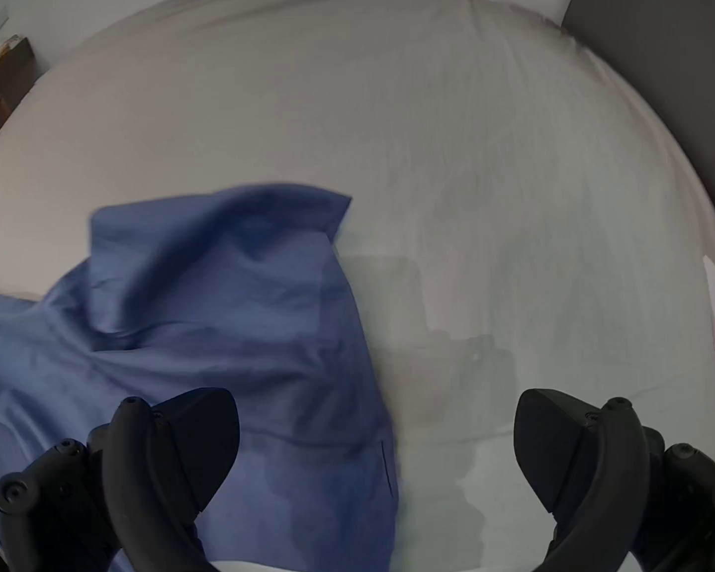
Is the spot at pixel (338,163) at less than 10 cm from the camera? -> no
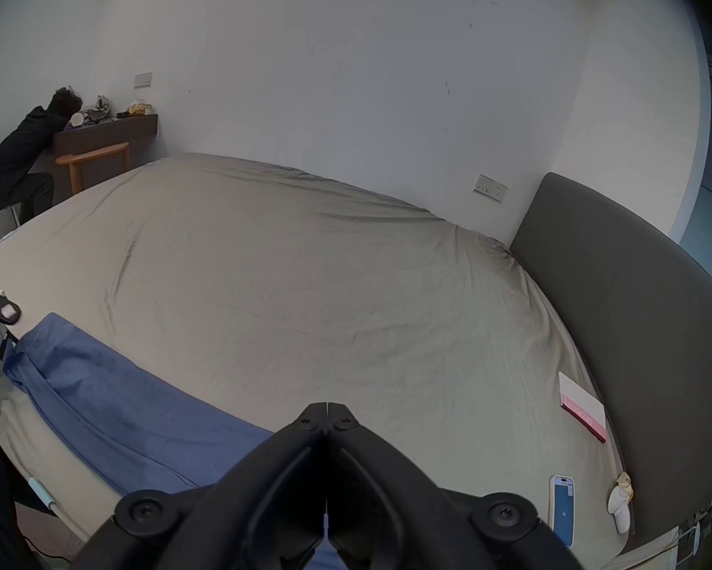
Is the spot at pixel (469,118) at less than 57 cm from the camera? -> no
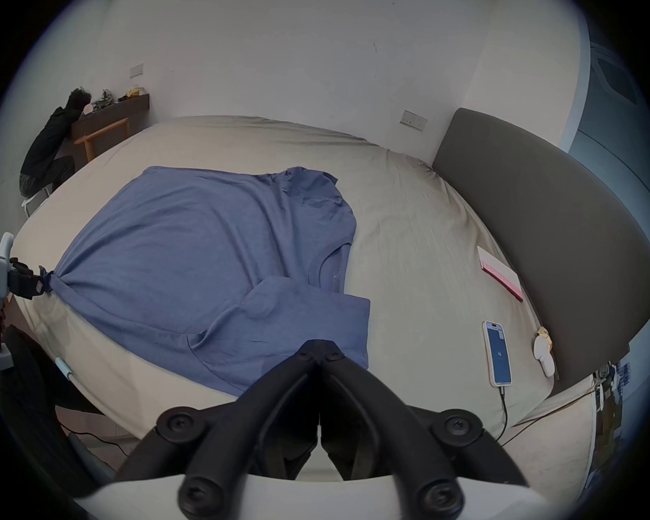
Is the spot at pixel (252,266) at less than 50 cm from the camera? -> yes
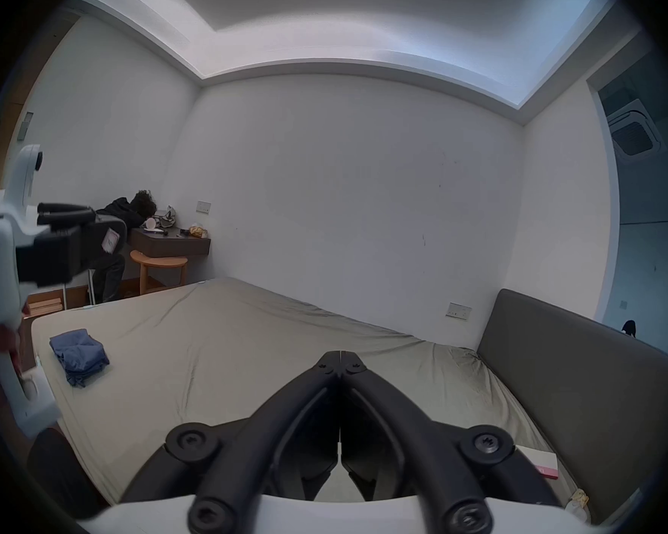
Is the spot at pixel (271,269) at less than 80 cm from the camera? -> no
